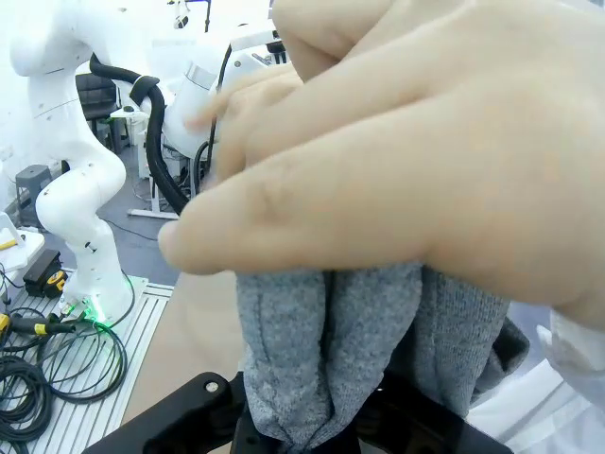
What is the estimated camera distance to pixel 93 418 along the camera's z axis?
1.771 ft

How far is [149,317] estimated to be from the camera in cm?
80.3

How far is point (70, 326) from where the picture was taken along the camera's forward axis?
2.089 feet

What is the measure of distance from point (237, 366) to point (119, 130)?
374.9cm

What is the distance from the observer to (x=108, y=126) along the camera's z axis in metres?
3.193

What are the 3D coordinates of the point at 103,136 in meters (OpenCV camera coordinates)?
(-2.159, -1.085, 3.184)

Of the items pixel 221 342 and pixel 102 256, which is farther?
pixel 102 256

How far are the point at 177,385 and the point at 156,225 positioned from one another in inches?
84.29

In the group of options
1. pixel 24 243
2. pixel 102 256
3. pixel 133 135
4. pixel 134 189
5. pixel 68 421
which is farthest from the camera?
pixel 133 135

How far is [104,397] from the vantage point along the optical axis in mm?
588

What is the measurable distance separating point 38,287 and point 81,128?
0.477 metres

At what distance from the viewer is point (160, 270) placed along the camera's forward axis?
80.45 inches

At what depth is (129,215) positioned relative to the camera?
8.287ft

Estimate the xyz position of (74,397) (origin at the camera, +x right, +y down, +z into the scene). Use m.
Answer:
(-0.489, 0.346, 0.561)

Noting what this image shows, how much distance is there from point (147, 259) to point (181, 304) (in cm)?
161.1

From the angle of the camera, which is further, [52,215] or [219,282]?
[219,282]

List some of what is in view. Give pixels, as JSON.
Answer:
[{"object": "waistband", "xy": [325, 350]}]

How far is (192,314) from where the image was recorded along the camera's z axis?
0.660m
